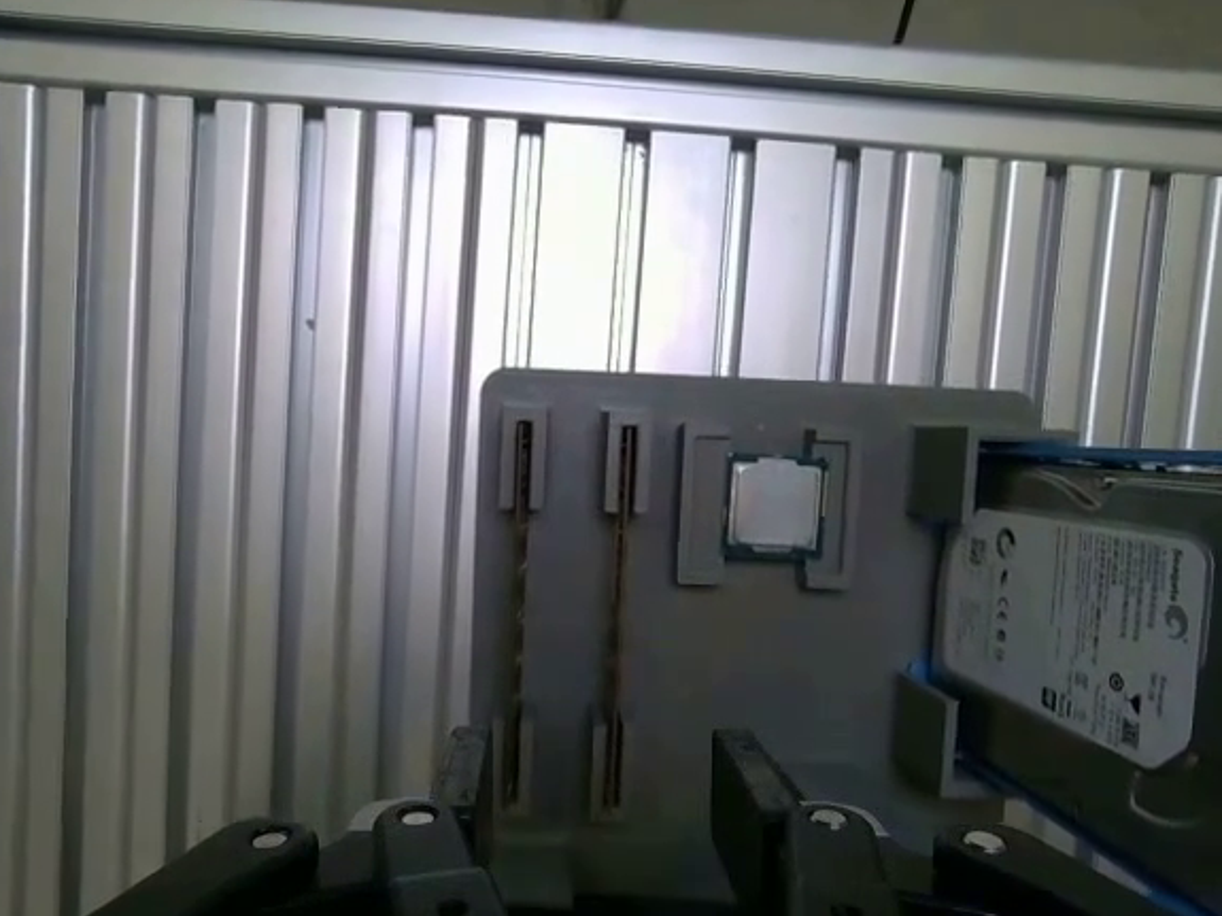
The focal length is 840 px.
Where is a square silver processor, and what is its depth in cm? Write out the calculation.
Position in the image: (776, 492)
Endpoints: (771, 554), (779, 458)
Size in the image = √((779 - 771)² + (554 - 458)²) = 96 px
Physical size ≈ 3.4 cm
Distance from the camera = focal length · physical size / size in the image = 840 · 3.4 / 96 = 29.8 cm
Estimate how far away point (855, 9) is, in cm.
30.9
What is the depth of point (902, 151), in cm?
30.9
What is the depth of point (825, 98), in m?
0.307
